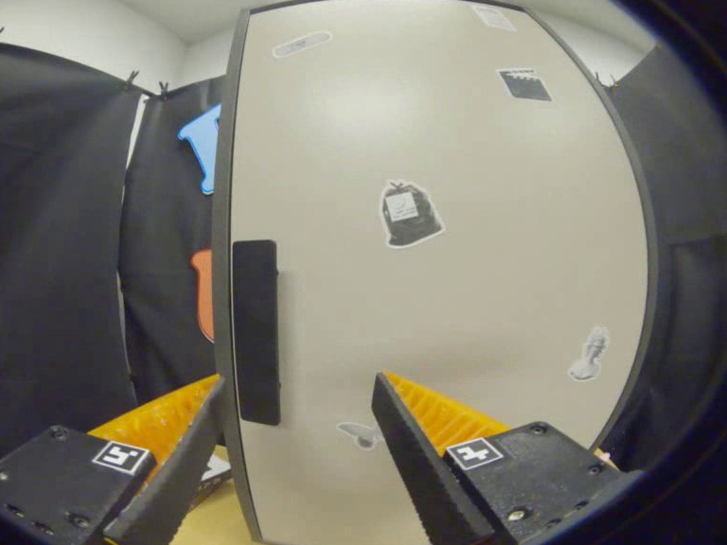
From the camera, how far is the door handle located at (x=257, y=330)?
a. 8 inches
b. 16 inches
c. 4 inches
d. 31 inches
a.
i need the depth for the cabinet door located at (x=432, y=273)
a. 5 inches
b. 14 inches
c. 8 inches
c.
Now find how far point (x=438, y=349) is from the door handle located at (x=257, y=330).
a. 9 inches
b. 3 inches
c. 5 inches
c.
Point (x=285, y=140) to the cabinet door located at (x=432, y=273), how far?
a. 12 inches
b. 7 inches
c. 38 inches
d. 21 inches
b.
